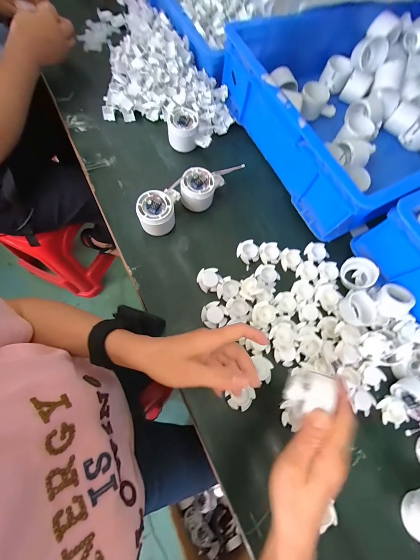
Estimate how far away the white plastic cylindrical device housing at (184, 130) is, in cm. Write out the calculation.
Edges: (182, 107), (182, 153)
Real span ≈ 8.9 cm
Span in pixels = 153 − 107 = 46 px
Focal length ≈ 240 px
Depth = focal length × real span / span in pixels = 240 × 8.9 / 46 = 46.4 cm
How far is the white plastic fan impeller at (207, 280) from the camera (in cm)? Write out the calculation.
Edges: (196, 279), (222, 279)
Real span ≈ 4.2 cm
Span in pixels = 222 − 196 = 26 px
Depth = focal length × real span / span in pixels = 240 × 4.2 / 26 = 38.8 cm
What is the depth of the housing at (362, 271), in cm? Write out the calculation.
Edges: (339, 273), (379, 273)
Real span ≈ 6.9 cm
Span in pixels = 379 − 339 = 40 px
Depth = focal length × real span / span in pixels = 240 × 6.9 / 40 = 41.4 cm
